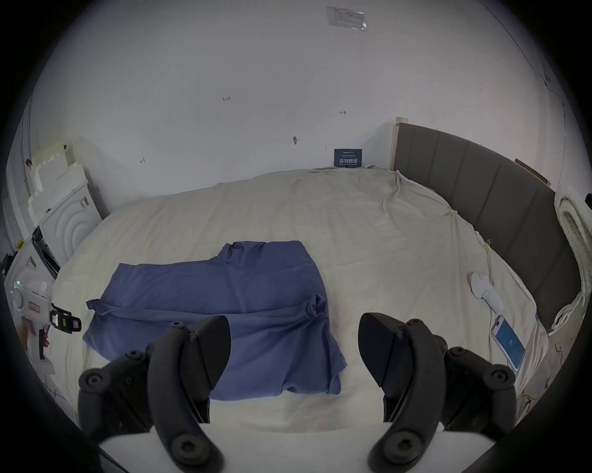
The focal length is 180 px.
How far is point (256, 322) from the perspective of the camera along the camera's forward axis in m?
0.276

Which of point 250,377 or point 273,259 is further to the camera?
point 273,259

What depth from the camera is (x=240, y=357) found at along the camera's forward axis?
23.1cm

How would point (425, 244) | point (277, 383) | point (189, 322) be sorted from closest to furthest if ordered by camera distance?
point (277, 383) < point (189, 322) < point (425, 244)

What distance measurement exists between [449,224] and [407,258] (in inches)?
10.51

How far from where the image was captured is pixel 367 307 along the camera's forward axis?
0.294m

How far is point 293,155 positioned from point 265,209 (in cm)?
48.9

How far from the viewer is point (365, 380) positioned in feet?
0.643

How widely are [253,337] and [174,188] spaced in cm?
107.8

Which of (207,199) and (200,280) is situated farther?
(207,199)

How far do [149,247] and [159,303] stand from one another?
27.5cm

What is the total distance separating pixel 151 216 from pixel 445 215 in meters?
1.243

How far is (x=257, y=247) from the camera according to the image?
0.406 meters

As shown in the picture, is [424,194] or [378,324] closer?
[378,324]

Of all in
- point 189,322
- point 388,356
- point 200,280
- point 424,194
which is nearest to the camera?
point 388,356

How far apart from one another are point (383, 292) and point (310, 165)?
2.739 ft

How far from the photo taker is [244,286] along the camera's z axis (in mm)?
334

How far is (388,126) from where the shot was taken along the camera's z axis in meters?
0.824

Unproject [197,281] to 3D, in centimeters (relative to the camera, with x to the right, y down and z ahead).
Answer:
(-23.0, 10.4, 35.8)

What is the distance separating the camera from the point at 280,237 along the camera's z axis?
46.8cm

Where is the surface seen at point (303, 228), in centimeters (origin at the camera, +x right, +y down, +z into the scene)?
(2.1, -2.5, 49.5)

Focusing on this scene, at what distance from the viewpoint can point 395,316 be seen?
0.890 feet

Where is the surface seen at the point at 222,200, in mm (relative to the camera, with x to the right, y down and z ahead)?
(-315, -154, 694)
